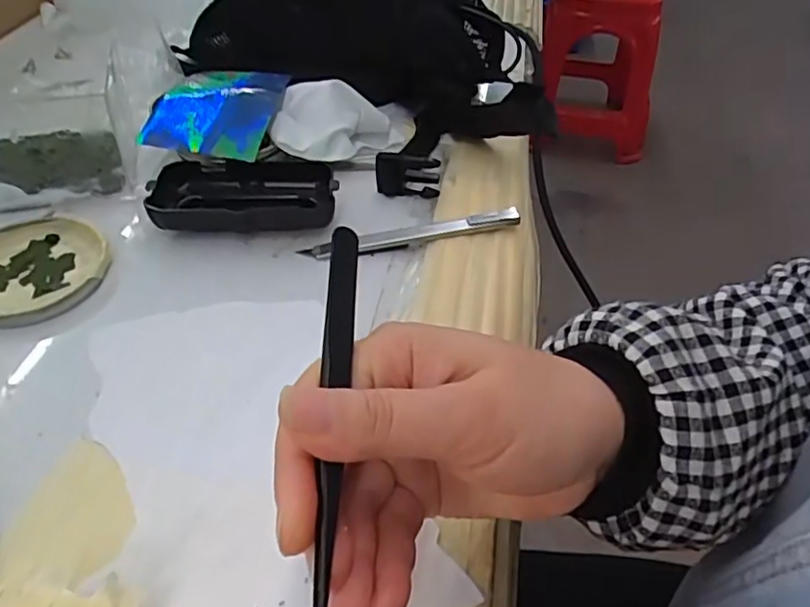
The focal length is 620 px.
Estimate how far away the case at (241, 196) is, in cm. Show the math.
Opposite edges: (145, 198), (335, 200)
Real size ≈ 12.1 cm
Apparent size = sqrt((335 - 145)^2 + (200 - 198)^2) = 190 px
Distance = focal length * real size / apparent size = 620 * 12.1 / 190 = 39.5 cm
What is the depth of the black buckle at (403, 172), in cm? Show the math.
Opposite edges: (375, 175), (440, 175)
Real size ≈ 4.3 cm
Apparent size = 440 - 375 = 65 px
Distance = focal length * real size / apparent size = 620 * 4.3 / 65 = 41.0 cm
